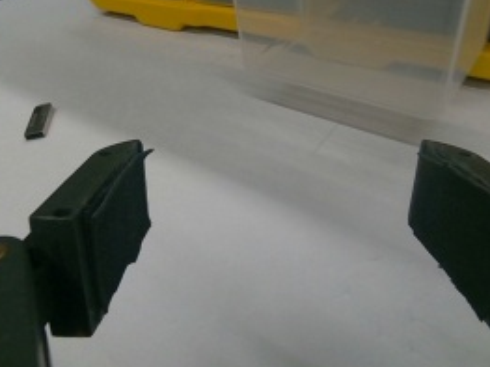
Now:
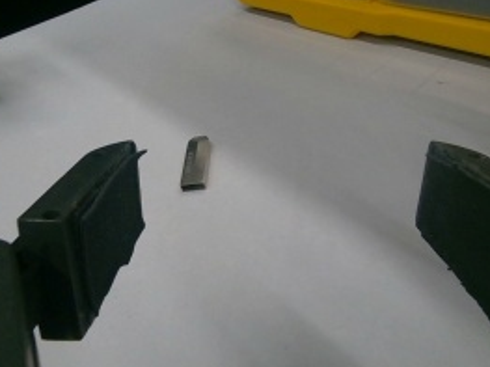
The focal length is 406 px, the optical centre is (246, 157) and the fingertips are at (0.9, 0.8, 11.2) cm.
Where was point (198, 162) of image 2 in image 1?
[41, 119]
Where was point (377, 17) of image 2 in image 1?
[192, 12]
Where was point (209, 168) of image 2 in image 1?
[50, 123]
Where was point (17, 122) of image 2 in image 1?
out of view
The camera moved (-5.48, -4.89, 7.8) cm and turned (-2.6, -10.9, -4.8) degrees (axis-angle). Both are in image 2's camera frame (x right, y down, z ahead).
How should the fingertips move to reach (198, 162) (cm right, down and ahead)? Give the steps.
Same point in image 1: (41, 119)
Lens distortion: small
With the camera's turn undone = (41, 119) rotated by (2.6, 10.9, 4.8) degrees = (134, 91)
Parallax in y = 91 - 162 = -71 px
Pixels from centre = 91 - 157 = -66 px
Depth = (focal length · move down - pixels from centre · move ahead) / parallax = (406 · (-4.89) - (-66) · 7.8) / (-71) = (-1985.34 - (-514.8)) / (-71) = -1470.54 / (-71) = 20.7 cm
Right of the camera = (x - centre x) · depth / focal length = (198 - 246) · 20.7 / 406 = -2.4 cm
Down from the camera = (y - centre y) · depth / focal length = (162 - 157) · 20.7 / 406 = 0.3 cm
From the fingertips = (right, down, depth) - fingertips = (-2.4, 0.3, 20.7) - (0.9, 0.8, 11.2) = (-3.3, -0.5, 9.5) cm
Would closing now pinch that exact spot? no
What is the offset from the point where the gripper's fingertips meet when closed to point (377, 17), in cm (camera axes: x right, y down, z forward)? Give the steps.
Same point in image 1: (192, 12)
Lens distortion: small
With the camera's turn undone = (192, 12) rotated by (2.6, 10.9, 4.8) degrees = (282, -9)
Parallax in x = 282 - 377 = -95 px
Pixels from centre = 282 - 246 = 36 px
Depth = (focal length · move right - pixels from centre · move ahead) / parallax = (406 · (-5.48) - 36 · 7.8) / (-95) = (-2224.88 - 280.8) / (-95) = -2505.68 / (-95) = 26.4 cm
Right of the camera = (x - centre x) · depth / focal length = (377 - 246) · 26.4 / 406 = 8.5 cm
Down from the camera = (y - centre y) · depth / focal length = (17 - 157) · 26.4 / 406 = -9.1 cm
From the fingertips = (right, down, depth) - fingertips = (8.5, -9.1, 26.4) - (0.9, 0.8, 11.2) = (7.6, -9.9, 15.2) cm
Would closing now pinch that exact spot? no
